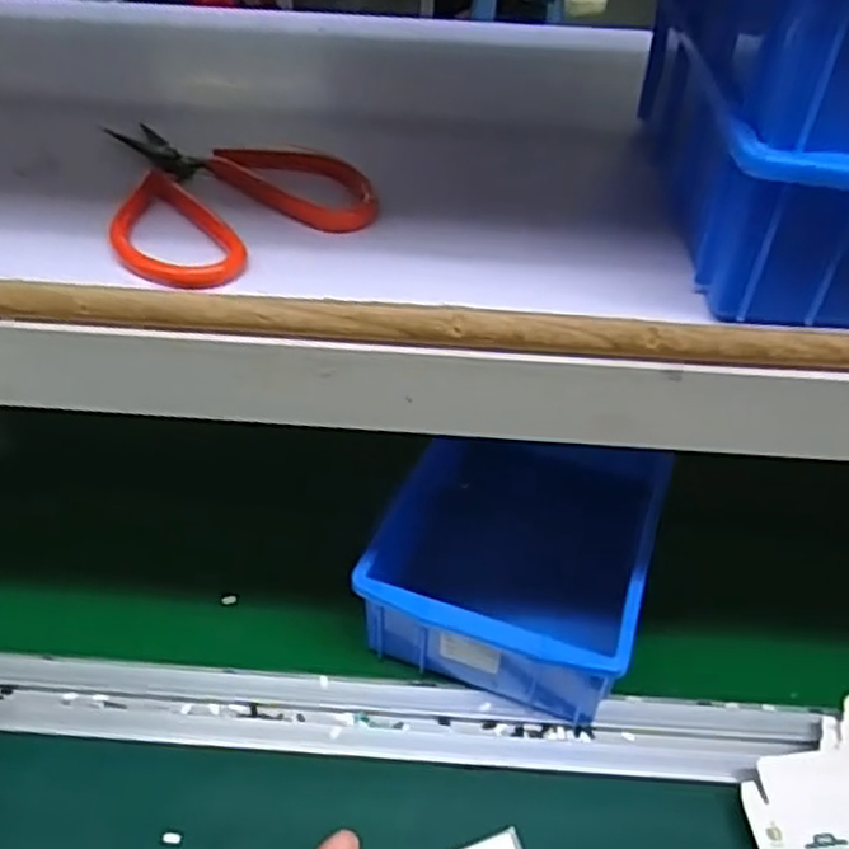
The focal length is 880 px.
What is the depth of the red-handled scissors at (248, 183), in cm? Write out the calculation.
Edge pixels: (103, 131), (366, 176)
Real span parallel to the image plane: about 10.5 cm
Span in the image = sqrt((366 - 103)^2 + (176 - 131)^2) = 267 px
Distance = focal length * real span / span in the image = 880 * 10.5 / 267 = 34.6 cm
